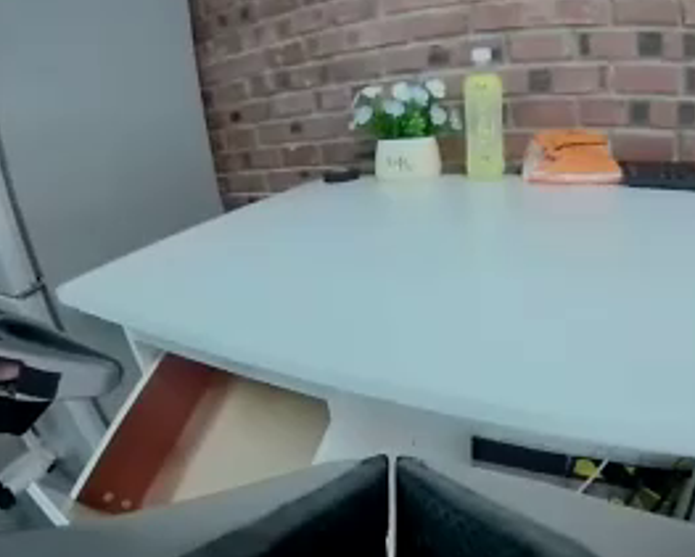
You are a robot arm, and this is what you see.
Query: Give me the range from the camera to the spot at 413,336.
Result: Approx. 24.3 cm.
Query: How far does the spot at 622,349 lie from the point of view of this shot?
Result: Approx. 19.3 cm.
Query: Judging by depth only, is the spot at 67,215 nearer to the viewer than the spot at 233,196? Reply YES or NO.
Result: YES.
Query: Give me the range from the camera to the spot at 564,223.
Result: Approx. 40.3 cm.
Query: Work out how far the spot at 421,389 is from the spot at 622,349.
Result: Approx. 11.8 cm.
